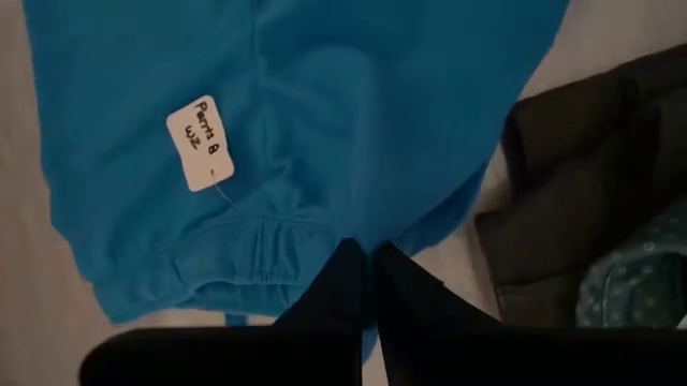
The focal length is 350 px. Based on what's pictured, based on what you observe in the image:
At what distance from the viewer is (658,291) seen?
0.455 feet

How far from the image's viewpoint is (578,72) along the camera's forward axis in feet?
0.61

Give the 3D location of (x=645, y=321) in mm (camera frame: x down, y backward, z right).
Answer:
(51, -141, 122)

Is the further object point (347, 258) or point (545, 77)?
point (545, 77)

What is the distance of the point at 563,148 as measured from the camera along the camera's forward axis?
16.9 cm

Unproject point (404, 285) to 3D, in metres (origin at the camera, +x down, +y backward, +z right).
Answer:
(0.019, -0.075, 0.012)

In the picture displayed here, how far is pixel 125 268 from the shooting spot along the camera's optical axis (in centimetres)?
21.4

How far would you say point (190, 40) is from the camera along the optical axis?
0.20m

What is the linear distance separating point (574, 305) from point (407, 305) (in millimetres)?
131

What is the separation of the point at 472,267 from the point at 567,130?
8.8 centimetres

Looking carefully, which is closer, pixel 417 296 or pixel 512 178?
pixel 417 296

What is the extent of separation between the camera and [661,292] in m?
0.14

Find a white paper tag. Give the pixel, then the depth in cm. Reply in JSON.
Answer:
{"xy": [201, 142], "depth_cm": 19.8}

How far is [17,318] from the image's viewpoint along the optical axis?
253mm

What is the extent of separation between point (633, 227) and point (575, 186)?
29 millimetres

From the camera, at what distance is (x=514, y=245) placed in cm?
16.5

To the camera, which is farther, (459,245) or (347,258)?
(459,245)

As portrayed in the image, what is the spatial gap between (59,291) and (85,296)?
0.02 meters
